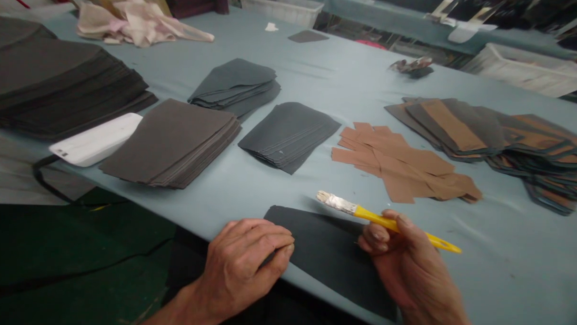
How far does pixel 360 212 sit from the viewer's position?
8.70 inches

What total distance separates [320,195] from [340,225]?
0.263 ft

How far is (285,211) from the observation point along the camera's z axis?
25.0 cm

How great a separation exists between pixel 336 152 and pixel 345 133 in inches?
3.37

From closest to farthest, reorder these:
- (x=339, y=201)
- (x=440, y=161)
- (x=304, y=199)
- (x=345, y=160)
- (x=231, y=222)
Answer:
(x=231, y=222) < (x=339, y=201) < (x=304, y=199) < (x=345, y=160) < (x=440, y=161)

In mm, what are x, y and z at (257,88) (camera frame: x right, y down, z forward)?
(-76, -237, 364)

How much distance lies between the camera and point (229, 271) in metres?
0.15

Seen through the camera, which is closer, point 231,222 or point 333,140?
point 231,222

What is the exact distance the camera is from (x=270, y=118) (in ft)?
1.21

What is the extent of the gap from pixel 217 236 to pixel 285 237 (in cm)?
9.1

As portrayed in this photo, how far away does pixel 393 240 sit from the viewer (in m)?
0.22

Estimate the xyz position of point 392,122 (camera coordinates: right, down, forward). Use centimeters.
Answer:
(29.1, -14.8, 46.2)

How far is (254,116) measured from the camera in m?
0.37

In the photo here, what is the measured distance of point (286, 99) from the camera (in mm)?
437

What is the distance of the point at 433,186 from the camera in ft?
1.10

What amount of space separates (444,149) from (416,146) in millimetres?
70

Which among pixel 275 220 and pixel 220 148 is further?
pixel 220 148

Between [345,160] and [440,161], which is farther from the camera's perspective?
[440,161]

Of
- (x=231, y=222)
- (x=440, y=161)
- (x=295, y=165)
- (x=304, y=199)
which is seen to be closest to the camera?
(x=231, y=222)

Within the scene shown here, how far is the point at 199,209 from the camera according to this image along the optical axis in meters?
0.22

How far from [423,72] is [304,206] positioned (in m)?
0.87

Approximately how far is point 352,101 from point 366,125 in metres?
0.14

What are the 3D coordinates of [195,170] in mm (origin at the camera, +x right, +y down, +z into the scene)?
(-158, 18, 240)
